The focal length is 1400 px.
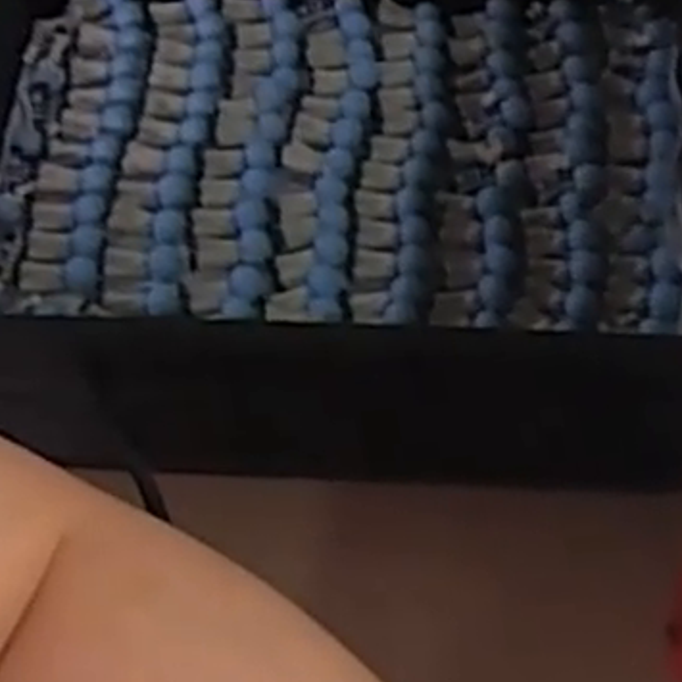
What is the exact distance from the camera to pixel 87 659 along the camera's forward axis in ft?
1.060

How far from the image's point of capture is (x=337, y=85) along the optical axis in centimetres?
115.4

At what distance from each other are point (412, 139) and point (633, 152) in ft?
0.580

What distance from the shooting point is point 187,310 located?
106.0 cm

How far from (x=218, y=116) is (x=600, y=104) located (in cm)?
31.0

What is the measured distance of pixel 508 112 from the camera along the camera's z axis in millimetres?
1125

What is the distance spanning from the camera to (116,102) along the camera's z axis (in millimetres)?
1159

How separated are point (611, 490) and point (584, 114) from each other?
306mm

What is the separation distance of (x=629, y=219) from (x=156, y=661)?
2.632ft

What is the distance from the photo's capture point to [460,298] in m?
1.038

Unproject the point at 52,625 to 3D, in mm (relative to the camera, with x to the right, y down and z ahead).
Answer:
(-66, 65, 329)

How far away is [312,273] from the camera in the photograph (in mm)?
1063

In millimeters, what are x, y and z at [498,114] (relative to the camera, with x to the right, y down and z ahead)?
(128, -184, 1126)

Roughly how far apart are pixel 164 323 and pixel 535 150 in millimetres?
324

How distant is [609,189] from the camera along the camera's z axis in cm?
107.5

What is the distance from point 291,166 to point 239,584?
2.648 ft

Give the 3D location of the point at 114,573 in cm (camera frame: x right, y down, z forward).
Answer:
(-5.3, 5.5, 33.6)

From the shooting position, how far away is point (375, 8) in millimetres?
1182
